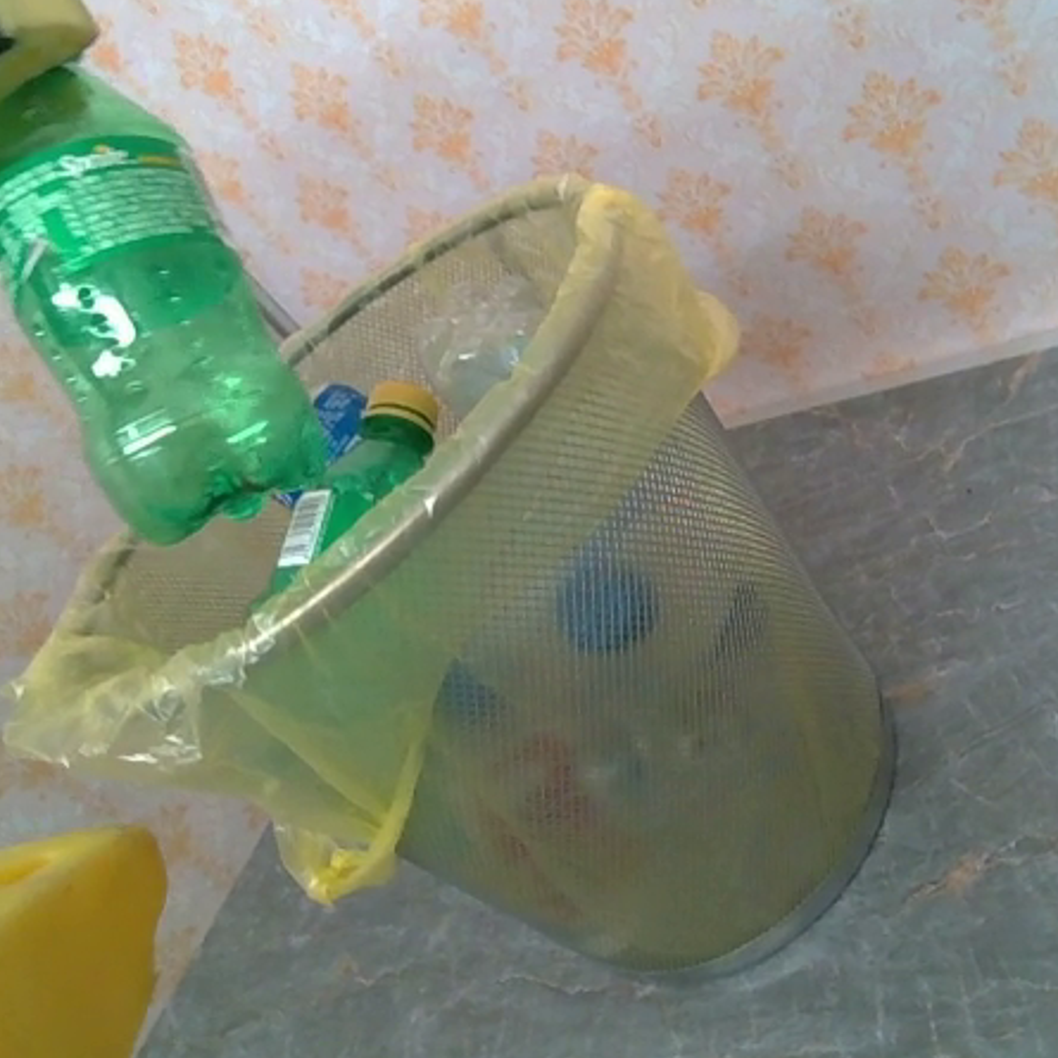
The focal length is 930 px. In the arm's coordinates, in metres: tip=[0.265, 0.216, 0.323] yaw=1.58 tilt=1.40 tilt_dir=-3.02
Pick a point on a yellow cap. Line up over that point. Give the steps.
Yellow cap: pixel (407, 402)
Going straight down, the gripper lands: below the picture
Offset right in the picture ~ -0.139 m
Offset up in the picture ~ 0.285 m
Picture right, in the arm's axes = (cos(yaw), sin(yaw)) = (cos(1.58), sin(1.58)) = (-0.009, 1.000)
Picture up, in the arm's axes = (-sin(yaw), cos(yaw)) = (-1.000, -0.009)
Move = offset right * picture right + offset up * picture up = -0.139 * (-0.009, 1.000) + 0.285 * (-1.000, -0.009) = (-0.284, -0.142) m
Target = tip + move = (0.265, 0.216) + (-0.284, -0.142) = (-0.019, 0.074) m
Distance to move = sqrt((-0.284)**2 + (-0.142)**2) = 0.318 m
Lined up before the move (within 0.02 m)? 0.318 >= 0.02, so no
